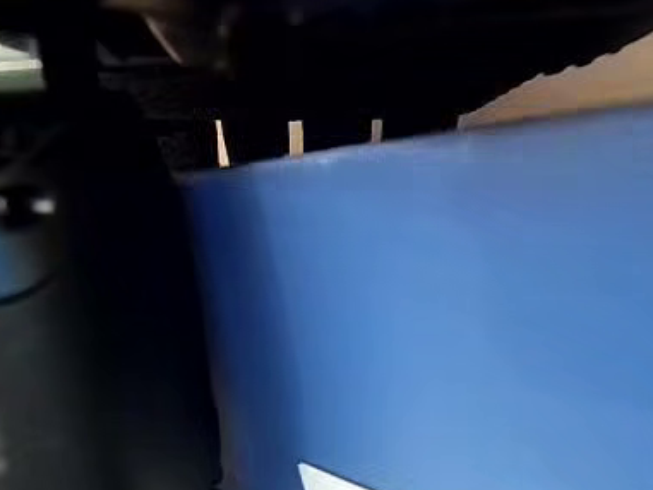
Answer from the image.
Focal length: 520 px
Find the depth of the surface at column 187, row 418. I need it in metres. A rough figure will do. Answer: 0.07 m
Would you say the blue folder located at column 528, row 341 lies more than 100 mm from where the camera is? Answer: no
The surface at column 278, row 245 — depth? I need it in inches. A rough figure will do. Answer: 3 in
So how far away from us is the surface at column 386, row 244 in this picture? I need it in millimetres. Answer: 64 mm
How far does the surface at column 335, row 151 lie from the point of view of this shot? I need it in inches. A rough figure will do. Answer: 3 in
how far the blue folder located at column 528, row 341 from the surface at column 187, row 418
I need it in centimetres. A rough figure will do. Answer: 4 cm
